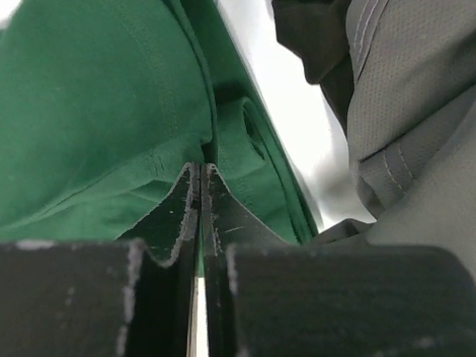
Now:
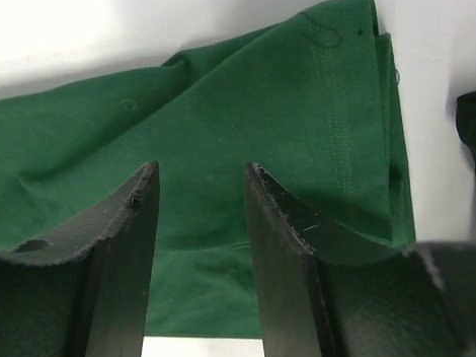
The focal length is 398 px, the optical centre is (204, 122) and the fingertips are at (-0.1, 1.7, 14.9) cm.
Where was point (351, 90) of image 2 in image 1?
[131, 3]
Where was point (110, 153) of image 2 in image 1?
out of view
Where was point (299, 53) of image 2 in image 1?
out of view
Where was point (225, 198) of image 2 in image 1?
[79, 154]
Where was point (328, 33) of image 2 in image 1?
out of view
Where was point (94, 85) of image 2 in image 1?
out of view
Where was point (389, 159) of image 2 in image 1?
[210, 74]
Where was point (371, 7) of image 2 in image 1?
out of view
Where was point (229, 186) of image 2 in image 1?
[82, 142]
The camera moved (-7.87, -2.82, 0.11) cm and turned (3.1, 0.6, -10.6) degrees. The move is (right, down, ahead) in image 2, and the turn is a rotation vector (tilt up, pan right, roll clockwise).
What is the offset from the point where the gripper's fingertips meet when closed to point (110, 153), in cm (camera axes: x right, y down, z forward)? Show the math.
Same point in image 1: out of view, so can't triangulate
Depth ~ 21.4 cm
Right of the camera = (x - centre x) * depth / focal length = (110 - 204) * 21.4 / 398 = -5.1 cm
Down from the camera = (y - centre y) * depth / focal length = (153 - 122) * 21.4 / 398 = 1.7 cm
From the fingertips = (right, down, depth) - fingertips = (-5.1, 1.7, 21.4) - (-0.1, 1.7, 14.9) = (-5.0, 0.0, 6.5) cm
Between the fingers? no
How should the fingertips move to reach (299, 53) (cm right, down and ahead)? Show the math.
Same point in image 1: out of view, so can't triangulate
Depth ~ 16.2 cm
Right of the camera = (x - centre x) * depth / focal length = (299 - 204) * 16.2 / 398 = 3.9 cm
Down from the camera = (y - centre y) * depth / focal length = (53 - 122) * 16.2 / 398 = -2.8 cm
From the fingertips = (right, down, depth) - fingertips = (3.9, -2.8, 16.2) - (-0.1, 1.7, 14.9) = (4.0, -4.5, 1.3) cm
Between the fingers? no
